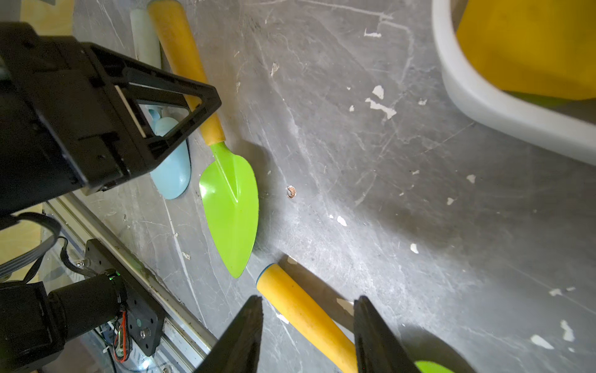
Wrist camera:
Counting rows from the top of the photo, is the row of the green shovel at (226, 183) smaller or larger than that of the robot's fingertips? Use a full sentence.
The row number is smaller for the green shovel at (226, 183).
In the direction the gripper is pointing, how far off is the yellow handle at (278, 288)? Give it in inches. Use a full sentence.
The fingertips would draw level with the yellow handle at (278, 288) after a forward move of 2.2 inches.
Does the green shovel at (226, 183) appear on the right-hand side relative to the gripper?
No
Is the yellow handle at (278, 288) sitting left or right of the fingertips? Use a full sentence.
To bring the tool in line with the yellow handle at (278, 288), nudge it left.
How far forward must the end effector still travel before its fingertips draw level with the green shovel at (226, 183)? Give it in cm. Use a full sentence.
The approach depth from the fingertips to the green shovel at (226, 183) is about 10.8 centimeters.
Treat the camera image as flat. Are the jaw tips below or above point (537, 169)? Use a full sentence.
In the camera image, the jaw tips are below point (537, 169).
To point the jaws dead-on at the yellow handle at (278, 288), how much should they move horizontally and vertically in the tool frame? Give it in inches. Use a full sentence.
In the gripper's frame, pointing the fingers straight at the yellow handle at (278, 288) calls for a shift of 0.9 inches left and 2.3 inches down.
